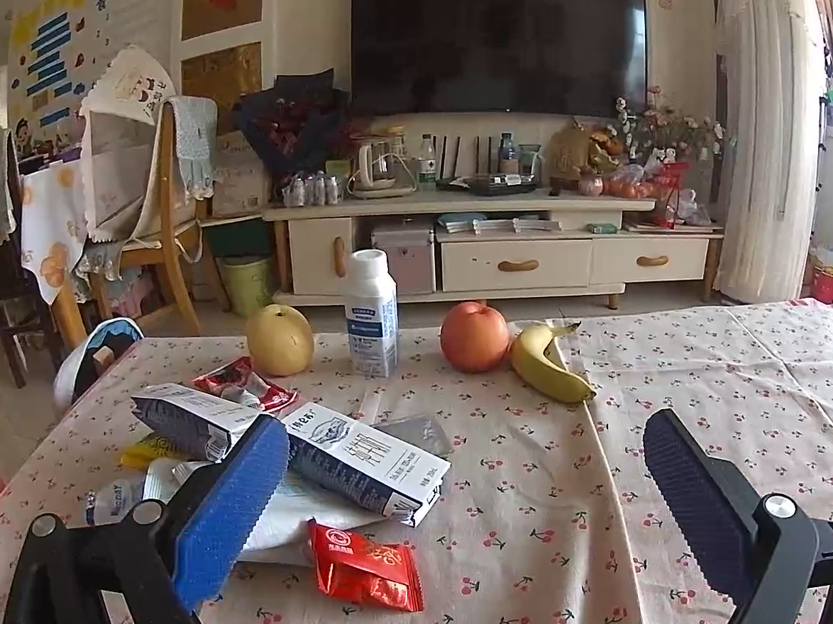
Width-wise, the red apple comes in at 77 millimetres.
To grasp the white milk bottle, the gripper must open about 56 millimetres.
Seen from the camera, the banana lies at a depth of 456 millimetres.
